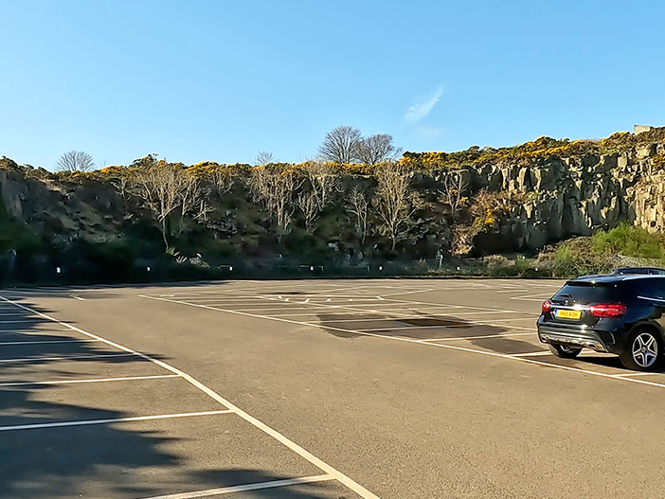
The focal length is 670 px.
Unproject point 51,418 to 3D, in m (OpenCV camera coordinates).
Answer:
(-3.12, 1.87, 7.17)

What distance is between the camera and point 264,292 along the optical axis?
34009mm

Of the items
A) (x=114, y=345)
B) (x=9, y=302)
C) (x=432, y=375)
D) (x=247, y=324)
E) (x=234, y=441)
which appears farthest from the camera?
(x=9, y=302)

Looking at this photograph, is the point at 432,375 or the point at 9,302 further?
the point at 9,302

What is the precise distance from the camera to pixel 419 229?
7926cm

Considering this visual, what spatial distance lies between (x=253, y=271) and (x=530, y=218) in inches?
1557

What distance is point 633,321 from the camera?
35.6 feet

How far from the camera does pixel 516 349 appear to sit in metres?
13.2

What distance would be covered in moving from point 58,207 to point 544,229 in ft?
179

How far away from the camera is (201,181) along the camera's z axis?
3085 inches

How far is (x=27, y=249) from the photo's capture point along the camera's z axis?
47.3 meters

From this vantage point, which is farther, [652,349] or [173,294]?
[173,294]

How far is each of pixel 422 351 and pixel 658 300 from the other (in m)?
4.02

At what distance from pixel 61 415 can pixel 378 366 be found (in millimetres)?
5249

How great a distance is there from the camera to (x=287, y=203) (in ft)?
255

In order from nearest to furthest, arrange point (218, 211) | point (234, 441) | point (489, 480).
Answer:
point (489, 480), point (234, 441), point (218, 211)

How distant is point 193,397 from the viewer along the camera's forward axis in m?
8.28

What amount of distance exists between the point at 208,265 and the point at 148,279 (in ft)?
23.4

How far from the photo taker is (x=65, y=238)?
191 ft

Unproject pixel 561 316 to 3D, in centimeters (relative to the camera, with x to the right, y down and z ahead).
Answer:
(383, 114, 1161)

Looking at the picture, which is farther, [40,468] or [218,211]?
[218,211]

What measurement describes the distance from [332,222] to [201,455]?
73348mm

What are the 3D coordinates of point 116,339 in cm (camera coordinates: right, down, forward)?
(-468, 196, 1415)
